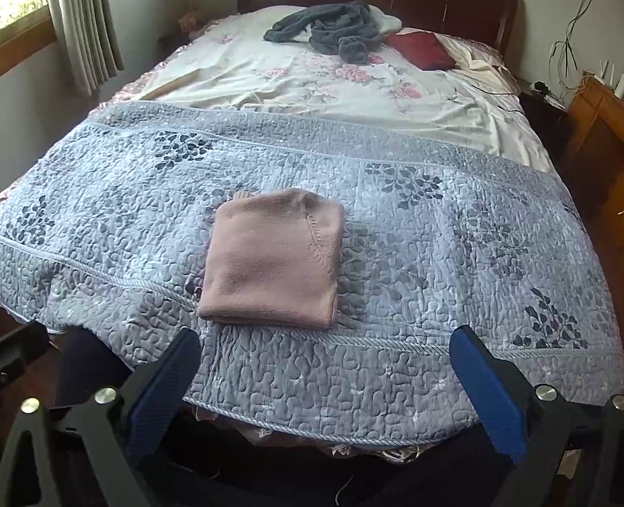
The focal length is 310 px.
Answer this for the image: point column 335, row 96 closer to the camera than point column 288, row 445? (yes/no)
No

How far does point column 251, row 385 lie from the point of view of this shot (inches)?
About 16.8 inches

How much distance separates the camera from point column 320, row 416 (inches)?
About 16.0 inches

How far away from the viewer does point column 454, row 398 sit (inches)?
About 15.6 inches

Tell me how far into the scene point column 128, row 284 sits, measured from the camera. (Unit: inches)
About 19.5 inches

